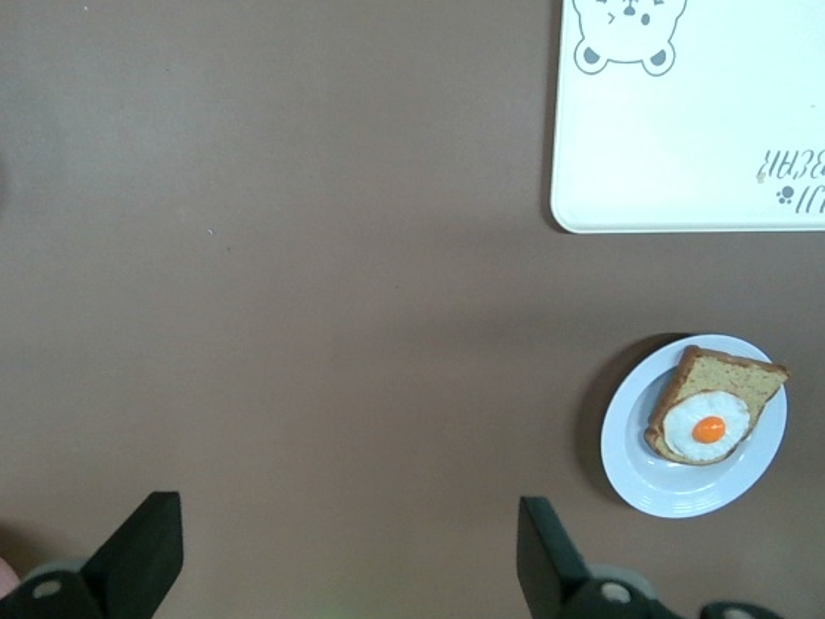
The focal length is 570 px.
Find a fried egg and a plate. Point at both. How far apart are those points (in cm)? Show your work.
Fried egg: at (704, 426), depth ≈ 61.7 cm
Plate: at (663, 488), depth ≈ 65.2 cm
Gap across the image ≈ 8.3 cm
Depth gap = 65.2 − 61.7 = 3.5 cm
Distance = √(gap across the image² + depth gap²) = √(8.3² + 3.5²) = 9.0 cm
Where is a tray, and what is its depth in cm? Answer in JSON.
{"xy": [704, 84], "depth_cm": 57.1}
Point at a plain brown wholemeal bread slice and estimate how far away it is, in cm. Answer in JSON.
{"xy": [704, 370], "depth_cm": 59.4}
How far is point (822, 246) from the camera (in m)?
0.632
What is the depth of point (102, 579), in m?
0.115
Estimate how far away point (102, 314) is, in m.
0.557
